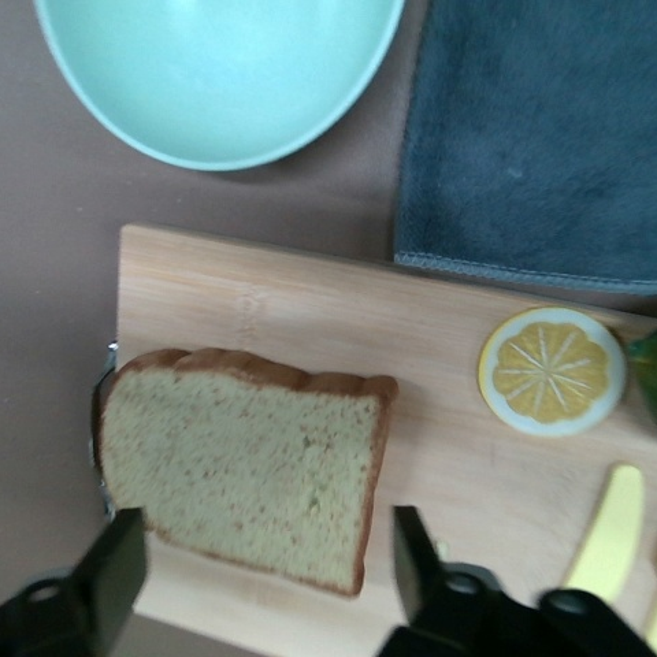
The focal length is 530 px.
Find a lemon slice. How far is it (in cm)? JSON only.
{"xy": [552, 372], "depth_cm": 22.5}
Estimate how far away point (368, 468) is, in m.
0.24
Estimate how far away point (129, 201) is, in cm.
26.2
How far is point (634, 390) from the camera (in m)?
0.22
